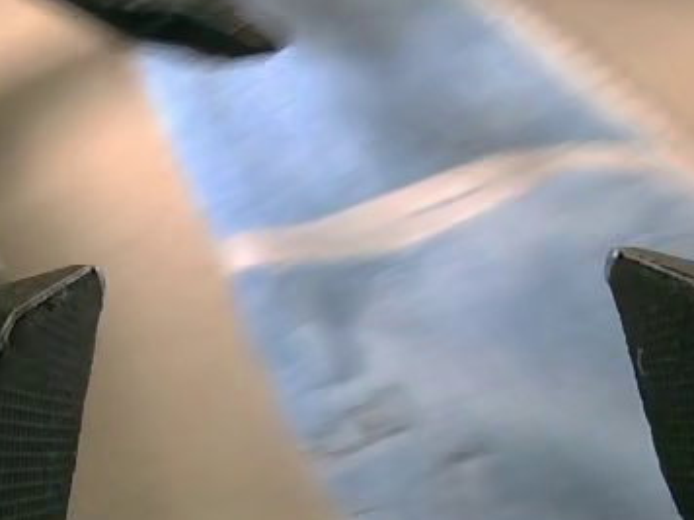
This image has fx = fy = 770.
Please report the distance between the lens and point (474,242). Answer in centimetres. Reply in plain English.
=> The depth of point (474,242) is 19.2 cm.
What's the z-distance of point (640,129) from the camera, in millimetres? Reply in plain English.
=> Seen from the camera, point (640,129) lies at a depth of 195 mm.
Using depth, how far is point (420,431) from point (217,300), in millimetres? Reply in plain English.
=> The Euclidean distance from point (420,431) to point (217,300) measures 74 mm.
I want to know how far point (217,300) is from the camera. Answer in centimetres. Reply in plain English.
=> Measured from the camera, point (217,300) is 21.8 cm away.
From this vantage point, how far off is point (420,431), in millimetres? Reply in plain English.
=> From the viewpoint of this photo, point (420,431) is 173 mm away.
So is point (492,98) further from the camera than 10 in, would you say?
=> No.
